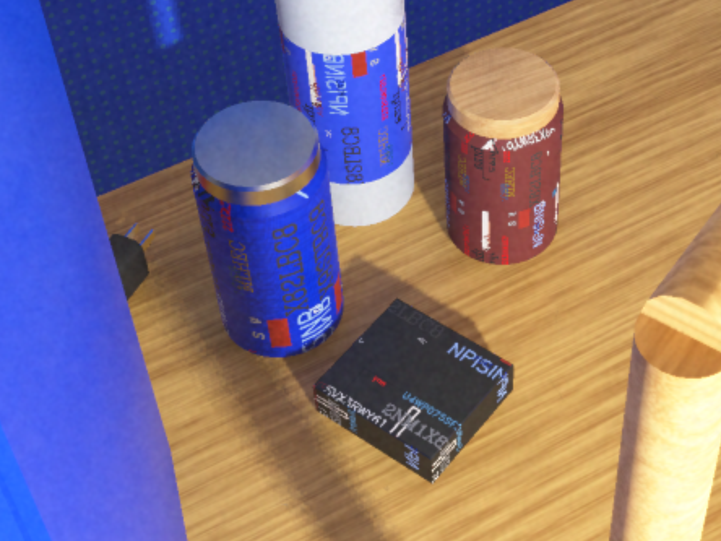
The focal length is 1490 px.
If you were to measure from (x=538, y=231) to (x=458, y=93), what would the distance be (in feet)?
0.369

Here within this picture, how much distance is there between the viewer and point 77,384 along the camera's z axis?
416 mm

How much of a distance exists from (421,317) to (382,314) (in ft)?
0.077

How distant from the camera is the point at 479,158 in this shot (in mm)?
869

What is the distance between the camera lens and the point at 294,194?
809mm

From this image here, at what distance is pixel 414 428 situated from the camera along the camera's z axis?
33.02 inches

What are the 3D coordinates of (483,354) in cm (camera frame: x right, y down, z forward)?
(7.2, 4.9, 86.8)

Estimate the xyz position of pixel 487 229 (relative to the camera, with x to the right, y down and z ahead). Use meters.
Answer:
(0.079, -0.025, 0.914)

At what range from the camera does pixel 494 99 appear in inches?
33.78

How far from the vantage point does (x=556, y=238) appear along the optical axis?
0.957 metres

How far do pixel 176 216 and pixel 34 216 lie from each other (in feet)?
1.930

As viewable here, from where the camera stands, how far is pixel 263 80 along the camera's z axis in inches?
50.84

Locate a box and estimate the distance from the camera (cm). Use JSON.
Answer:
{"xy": [414, 389], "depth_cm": 85.6}

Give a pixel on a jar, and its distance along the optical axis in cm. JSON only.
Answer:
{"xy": [268, 226], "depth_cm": 81.2}

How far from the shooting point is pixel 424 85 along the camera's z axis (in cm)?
105.7
